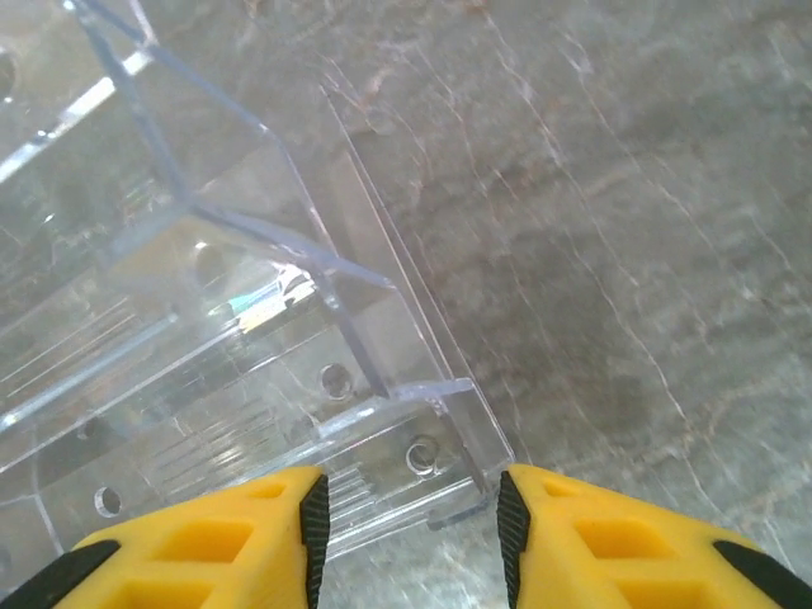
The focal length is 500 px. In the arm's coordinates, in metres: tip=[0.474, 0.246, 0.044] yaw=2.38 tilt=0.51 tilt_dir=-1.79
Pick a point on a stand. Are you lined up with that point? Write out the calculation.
Stand: at (381, 432)
Where the gripper would land: (439, 450)
Error right in the image ≈ -0.014 m
Error up in the image ≈ 0.003 m
Image right, in the arm's axes = (cos(yaw), sin(yaw)) = (cos(2.38), sin(2.38)) = (-0.724, 0.690)
Image up, in the arm's axes = (-sin(yaw), cos(yaw)) = (-0.690, -0.724)
Move = error right · image right + error up · image up = -0.014 · (-0.724, 0.690) + 0.003 · (-0.690, -0.724) = (0.008, -0.012) m
New position = tip + move = (0.474, 0.246) + (0.008, -0.012) = (0.482, 0.234) m
Length of the move = √(0.008² + (-0.012)²) = 0.014 m
Lined up (within 0.02 m)? 0.014 < 0.02, so yes
